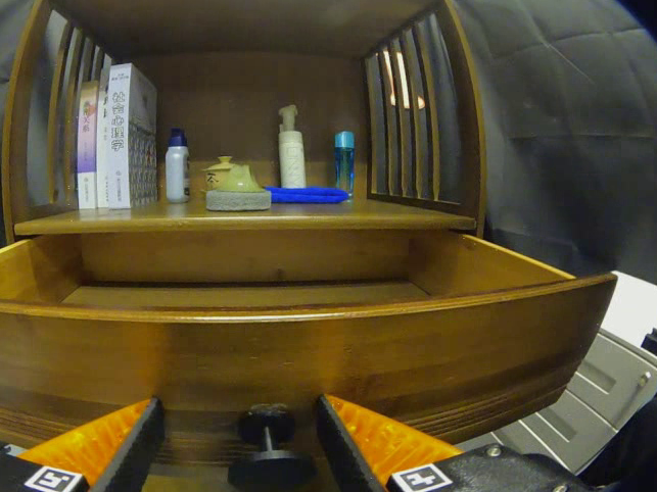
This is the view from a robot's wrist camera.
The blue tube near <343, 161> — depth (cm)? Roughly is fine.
Around 59cm
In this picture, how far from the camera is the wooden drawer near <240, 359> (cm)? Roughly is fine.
Around 13cm
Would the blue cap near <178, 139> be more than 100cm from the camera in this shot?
No
